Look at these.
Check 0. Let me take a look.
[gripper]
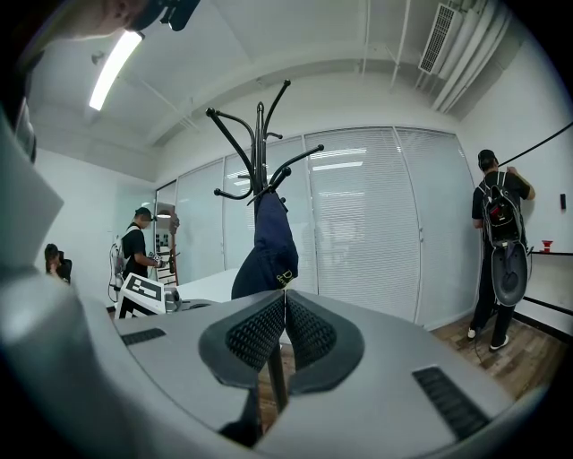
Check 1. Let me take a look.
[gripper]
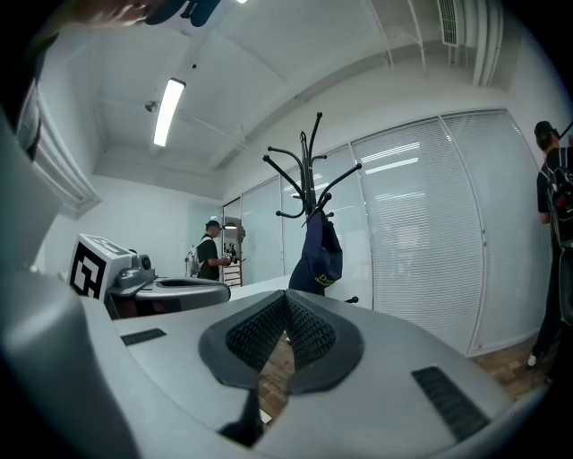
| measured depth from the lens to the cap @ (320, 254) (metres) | 0.32 |
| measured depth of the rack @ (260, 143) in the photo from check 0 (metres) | 0.38 |
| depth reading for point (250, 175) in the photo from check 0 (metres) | 0.36 |
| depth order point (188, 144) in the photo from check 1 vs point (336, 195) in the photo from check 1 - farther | point (188, 144) in the photo from check 1 |
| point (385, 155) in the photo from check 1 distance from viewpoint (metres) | 1.13 |
